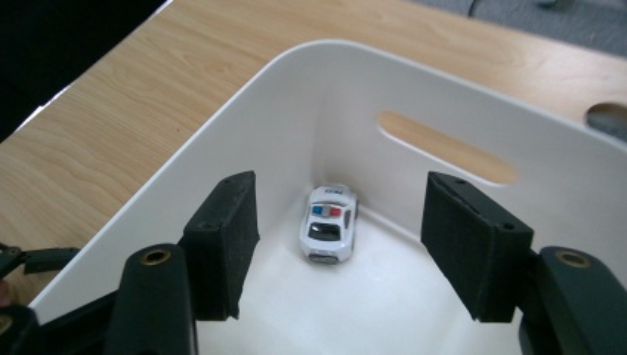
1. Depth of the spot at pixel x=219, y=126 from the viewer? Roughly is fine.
The spot at pixel x=219, y=126 appears at a camera distance of 6 in.
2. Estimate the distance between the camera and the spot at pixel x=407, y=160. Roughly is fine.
The camera is separated from the spot at pixel x=407, y=160 by 8 in.
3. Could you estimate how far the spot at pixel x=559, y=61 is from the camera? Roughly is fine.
In this image, the depth of the spot at pixel x=559, y=61 is roughly 13 in.
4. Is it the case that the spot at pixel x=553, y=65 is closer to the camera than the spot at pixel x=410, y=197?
No
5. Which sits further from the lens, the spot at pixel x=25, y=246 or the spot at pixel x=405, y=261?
From the camera's viewpoint, the farther of the spot at pixel x=405, y=261 and the spot at pixel x=25, y=246 is the spot at pixel x=25, y=246.
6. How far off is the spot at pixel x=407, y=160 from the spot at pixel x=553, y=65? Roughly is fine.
distance from the spot at pixel x=553, y=65 to the spot at pixel x=407, y=160 is roughly 10 in
